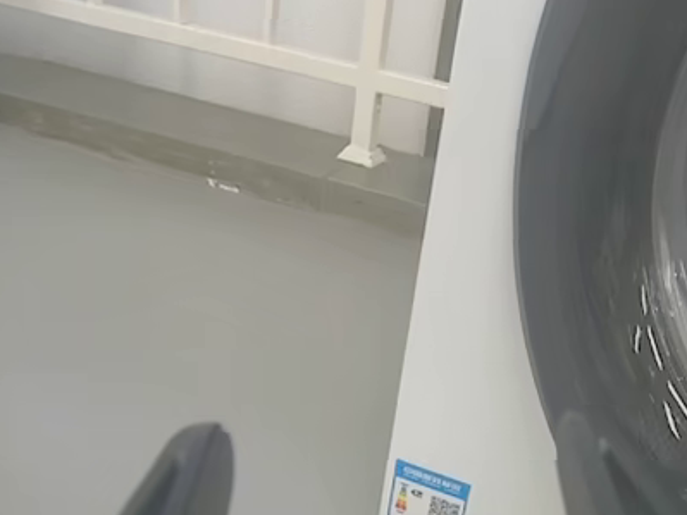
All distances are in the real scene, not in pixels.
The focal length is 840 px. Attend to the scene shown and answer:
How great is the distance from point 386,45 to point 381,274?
42.2cm

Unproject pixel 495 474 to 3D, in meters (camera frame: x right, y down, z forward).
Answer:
(0.121, 0.173, 0.645)

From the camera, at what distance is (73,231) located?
1357 millimetres

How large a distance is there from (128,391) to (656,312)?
637 millimetres

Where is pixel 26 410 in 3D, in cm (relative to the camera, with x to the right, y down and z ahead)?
(-33.6, 16.7, 91.4)

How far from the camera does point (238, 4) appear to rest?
1533 millimetres

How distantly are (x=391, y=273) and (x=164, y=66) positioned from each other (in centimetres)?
70.0

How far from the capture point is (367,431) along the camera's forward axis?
0.939 meters

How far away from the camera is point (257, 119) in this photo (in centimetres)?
167.9

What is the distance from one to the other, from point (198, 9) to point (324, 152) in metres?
0.332

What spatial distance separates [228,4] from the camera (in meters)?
1.541

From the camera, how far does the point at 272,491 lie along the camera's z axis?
83.3 centimetres

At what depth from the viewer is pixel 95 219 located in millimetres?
1404

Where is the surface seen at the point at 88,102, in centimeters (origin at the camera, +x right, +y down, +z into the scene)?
(-47.5, -28.6, 166.9)

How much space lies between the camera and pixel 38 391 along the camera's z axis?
0.952 metres

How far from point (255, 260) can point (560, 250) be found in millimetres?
833

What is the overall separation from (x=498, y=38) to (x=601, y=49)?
0.070 metres

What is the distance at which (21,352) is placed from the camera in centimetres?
102.3
